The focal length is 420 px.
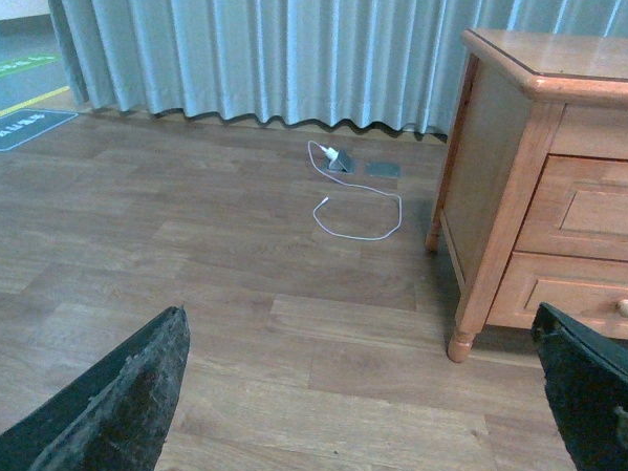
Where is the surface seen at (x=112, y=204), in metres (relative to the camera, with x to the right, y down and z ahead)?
(-0.583, -0.091, 1.206)

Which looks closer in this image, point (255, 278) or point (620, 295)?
point (620, 295)

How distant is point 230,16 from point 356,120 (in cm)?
63.7

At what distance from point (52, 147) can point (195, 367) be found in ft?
4.03

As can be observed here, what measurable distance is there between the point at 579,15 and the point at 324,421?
1564 millimetres

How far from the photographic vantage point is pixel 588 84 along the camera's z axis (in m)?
0.46

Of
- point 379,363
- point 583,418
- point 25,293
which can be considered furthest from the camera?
point 25,293

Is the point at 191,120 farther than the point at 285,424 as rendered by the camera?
Yes

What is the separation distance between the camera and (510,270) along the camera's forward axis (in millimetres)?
619

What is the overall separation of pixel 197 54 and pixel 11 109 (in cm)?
91.6

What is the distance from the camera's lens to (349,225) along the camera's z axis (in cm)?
116.6

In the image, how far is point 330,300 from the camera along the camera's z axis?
0.91 metres

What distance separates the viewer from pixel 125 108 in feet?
6.02

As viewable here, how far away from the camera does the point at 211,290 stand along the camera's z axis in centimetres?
92.0

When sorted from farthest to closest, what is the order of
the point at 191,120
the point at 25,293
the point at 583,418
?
1. the point at 191,120
2. the point at 25,293
3. the point at 583,418

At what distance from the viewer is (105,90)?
1831 mm

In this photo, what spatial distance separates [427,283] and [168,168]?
0.95 meters

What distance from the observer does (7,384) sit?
0.70 meters

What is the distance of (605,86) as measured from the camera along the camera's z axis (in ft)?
1.51

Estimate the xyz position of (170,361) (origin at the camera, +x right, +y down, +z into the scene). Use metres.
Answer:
(-0.031, 0.027, 0.090)

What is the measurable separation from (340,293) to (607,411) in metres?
0.86

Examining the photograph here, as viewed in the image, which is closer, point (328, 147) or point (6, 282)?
point (6, 282)

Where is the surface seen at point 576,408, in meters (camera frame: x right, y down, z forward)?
(0.052, 0.035, 0.082)
